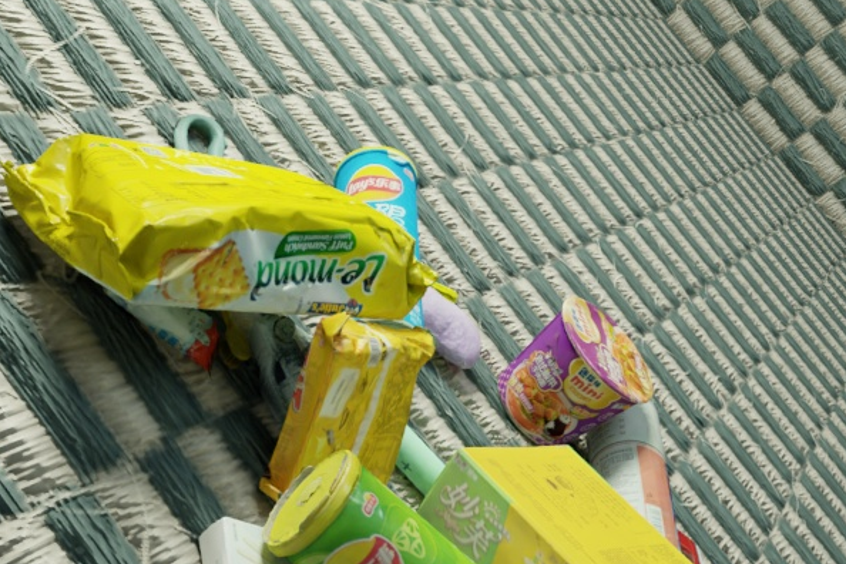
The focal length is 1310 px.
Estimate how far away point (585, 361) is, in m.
1.083
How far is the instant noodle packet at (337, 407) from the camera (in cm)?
83.3
